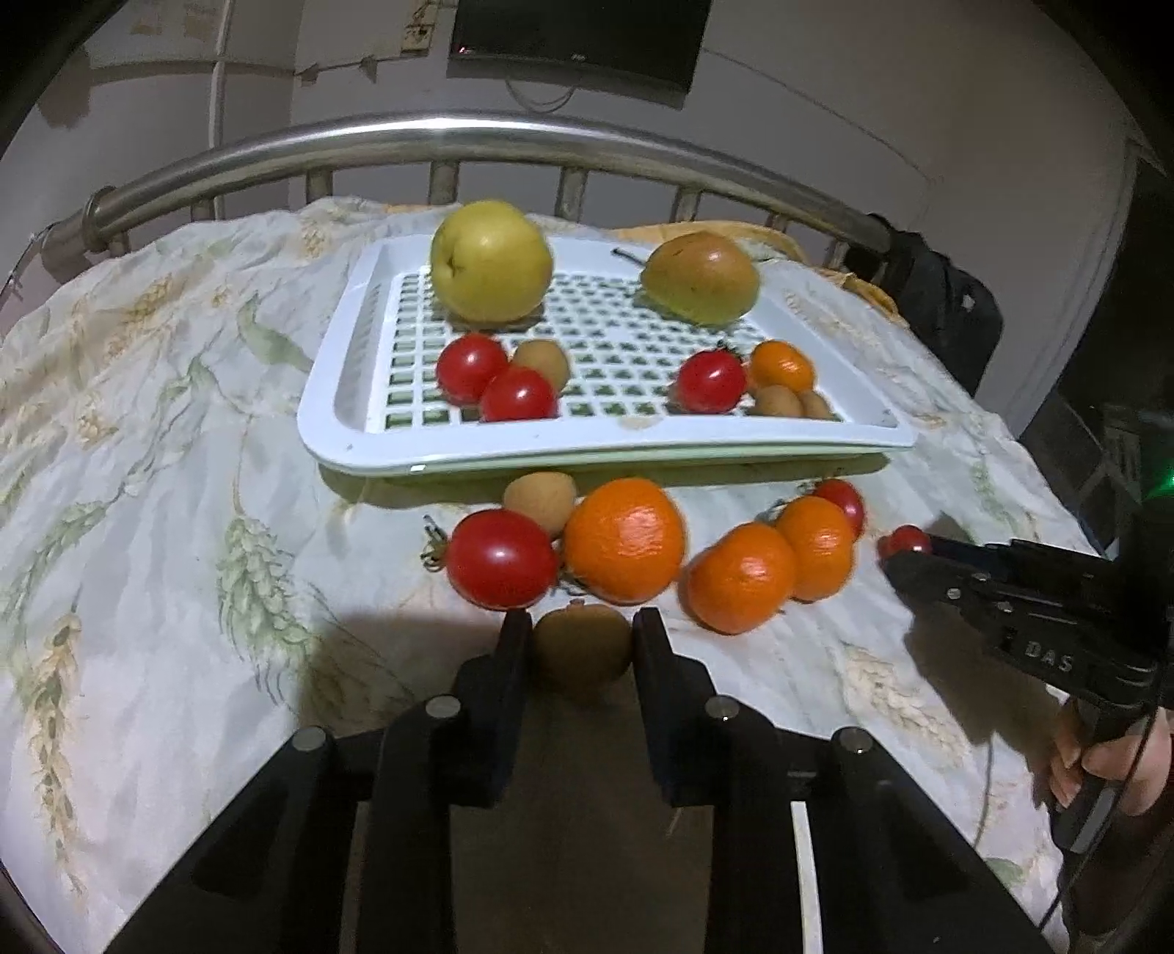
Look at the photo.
Drag the white slotted tray at column 373, row 412 horizontally toward the nearest side edge of the frame. Which of its sides is at the front, right or left?

left

If you stood beside the camera facing the same way as the lens, which side is the white slotted tray at column 373, row 412 on, right or left?

left

If a depth map placed the yellow apple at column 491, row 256 at the distance where the tangerine at column 625, row 534 really is, would the mapped distance for the yellow apple be too high or too low?

too low

